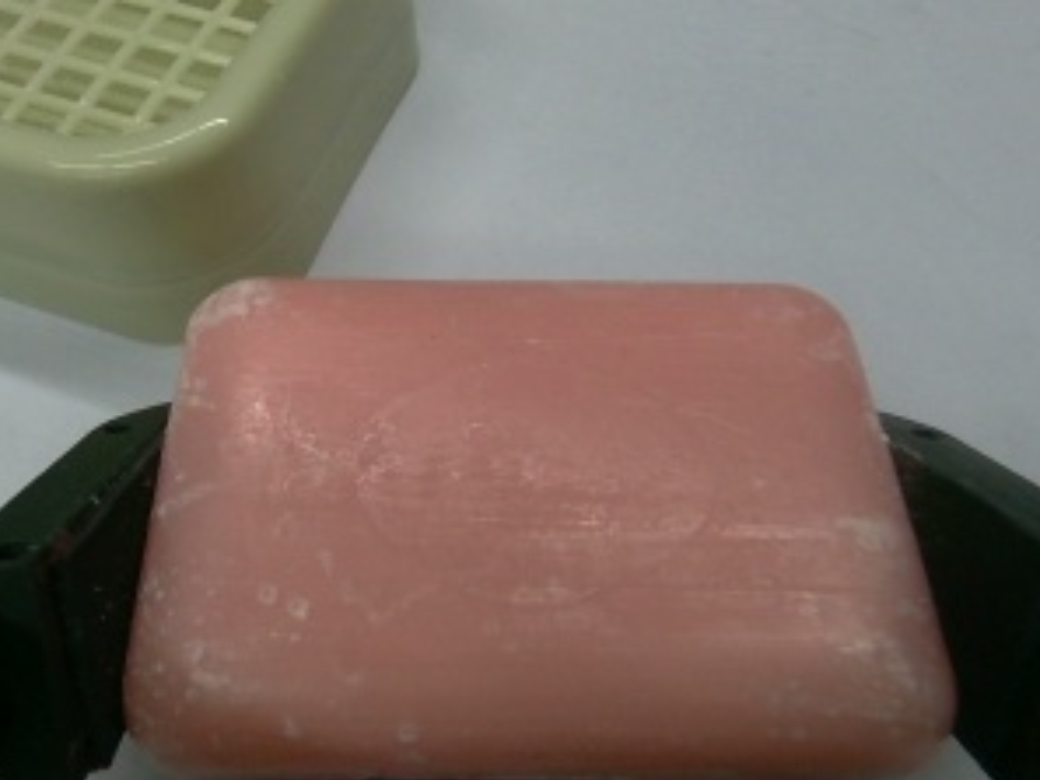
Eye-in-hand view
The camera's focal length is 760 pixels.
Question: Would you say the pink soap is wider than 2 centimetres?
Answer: Yes.

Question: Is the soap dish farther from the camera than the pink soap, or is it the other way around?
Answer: Probably the soap dish.

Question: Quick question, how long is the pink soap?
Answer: About 6.8 centimetres.

